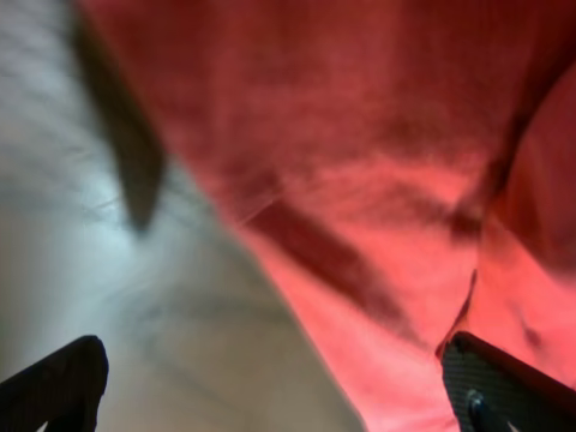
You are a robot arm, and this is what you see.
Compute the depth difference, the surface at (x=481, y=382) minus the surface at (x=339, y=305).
-5.4 centimeters

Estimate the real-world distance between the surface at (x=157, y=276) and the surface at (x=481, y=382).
8.8 centimeters

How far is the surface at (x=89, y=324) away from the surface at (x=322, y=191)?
8.7 centimeters

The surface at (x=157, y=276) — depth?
11.5 centimeters

